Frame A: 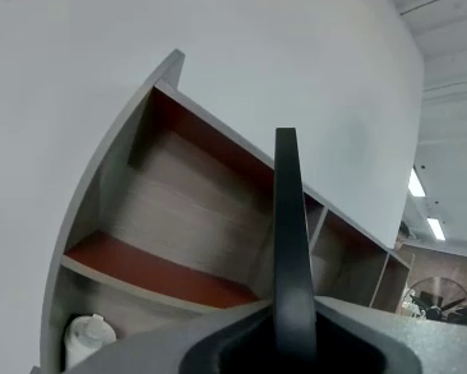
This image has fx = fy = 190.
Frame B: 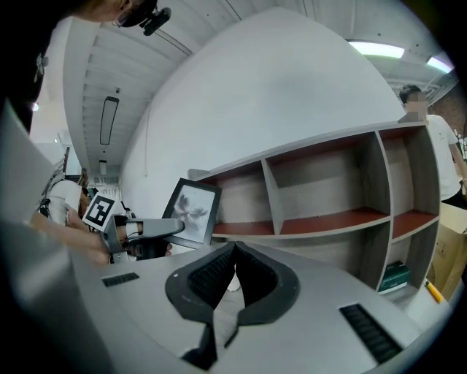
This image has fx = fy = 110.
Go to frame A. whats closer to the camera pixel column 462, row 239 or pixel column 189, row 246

Weighing pixel column 462, row 239 against pixel column 189, row 246 for camera distance, the nearer is pixel column 189, row 246.

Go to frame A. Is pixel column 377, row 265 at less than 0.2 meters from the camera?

Nope.

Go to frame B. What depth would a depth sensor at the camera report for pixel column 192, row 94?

Judging by eye, pixel column 192, row 94 is 0.654 meters from the camera.

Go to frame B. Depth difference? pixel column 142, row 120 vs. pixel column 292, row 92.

Measured from the camera, pixel column 142, row 120 sits behind pixel column 292, row 92 by 1.009 meters.

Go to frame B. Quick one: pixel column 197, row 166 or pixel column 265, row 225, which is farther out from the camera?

Of pixel column 265, row 225 and pixel column 197, row 166, the one with the larger depth is pixel column 197, row 166.

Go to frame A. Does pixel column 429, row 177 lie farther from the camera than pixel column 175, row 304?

Yep.

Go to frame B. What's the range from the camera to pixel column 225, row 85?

Pixel column 225, row 85 lies at roughly 0.502 meters from the camera.

